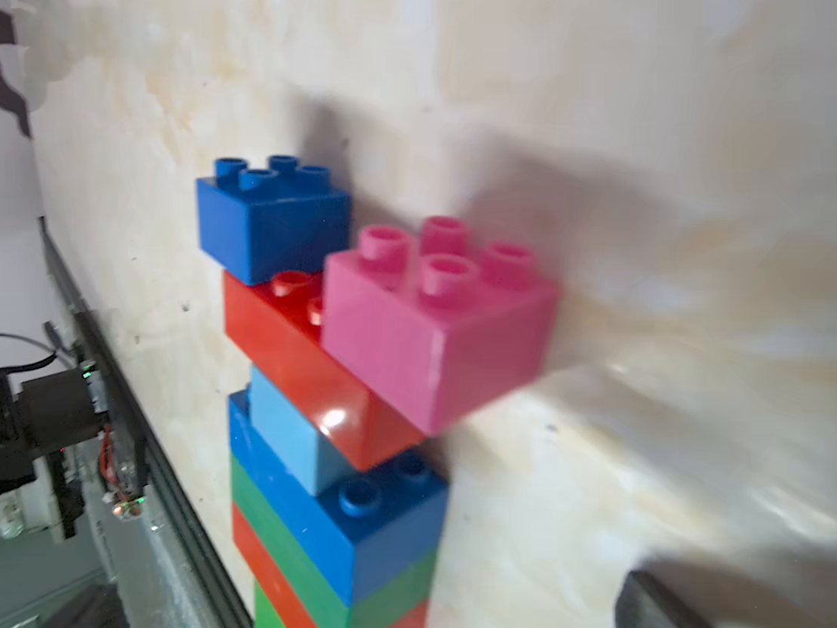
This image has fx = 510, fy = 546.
[request] Relative to where the hand is now, is the pink brick seen at (x=440, y=313) left or right?
[A] left
[B] right
[reply] [B]
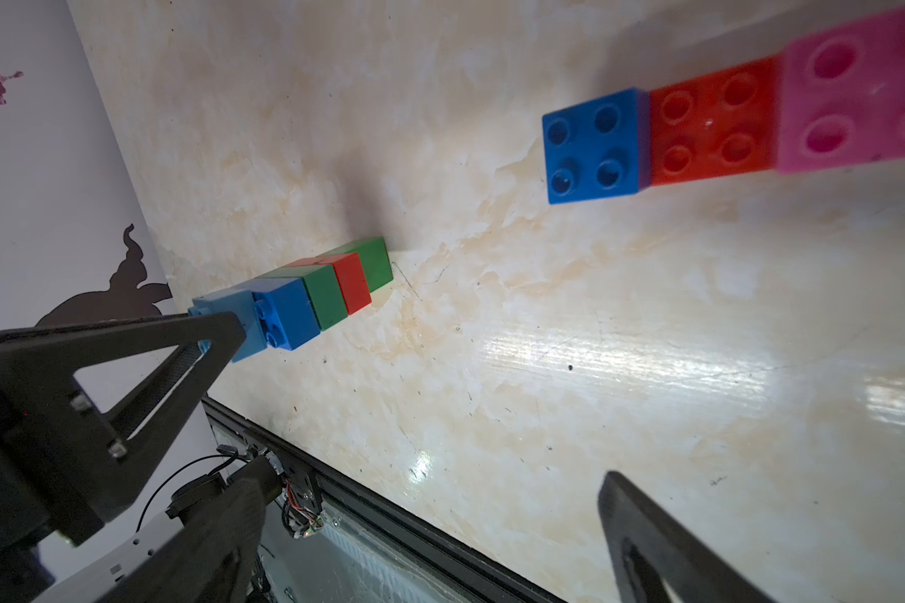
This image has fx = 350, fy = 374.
[request] Relative to where the hand is now, is the blue brick seen at (x=284, y=309) left or right?
[A] right
[B] left
[reply] [B]
